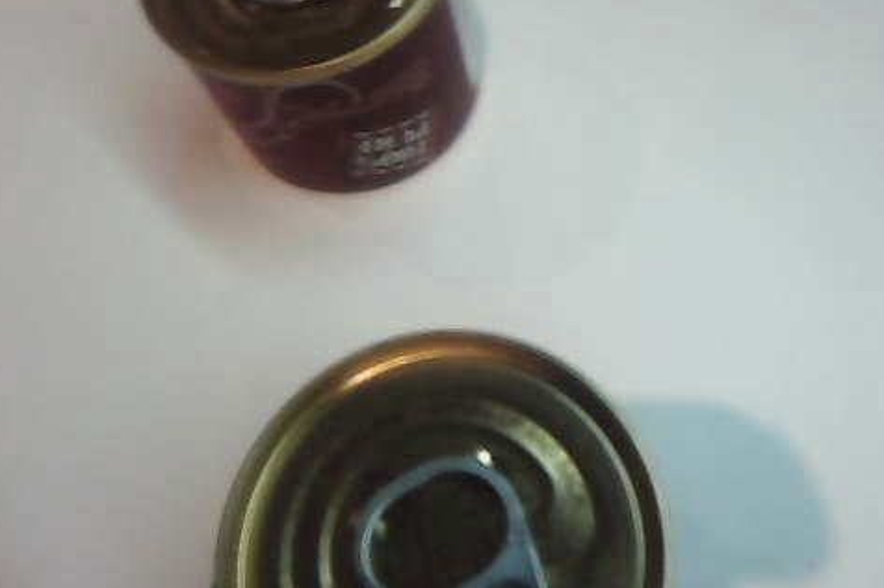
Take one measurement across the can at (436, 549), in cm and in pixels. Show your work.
Real size ≈ 5.4 cm
Edges: (218, 549), (663, 549)
Size in the image = 663 - 218 = 445 px
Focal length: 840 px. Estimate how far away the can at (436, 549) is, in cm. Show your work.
Depth = focal length · real size / size in the image = 840 · 5.4 / 445 = 10.2 cm
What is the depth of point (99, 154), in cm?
18.0
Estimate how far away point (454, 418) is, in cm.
10.9
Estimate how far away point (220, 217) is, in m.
0.169
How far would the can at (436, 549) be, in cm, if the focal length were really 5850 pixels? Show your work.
Depth = focal length · real size / size in the image = 5850 · 5.4 / 445 = 71.0 cm
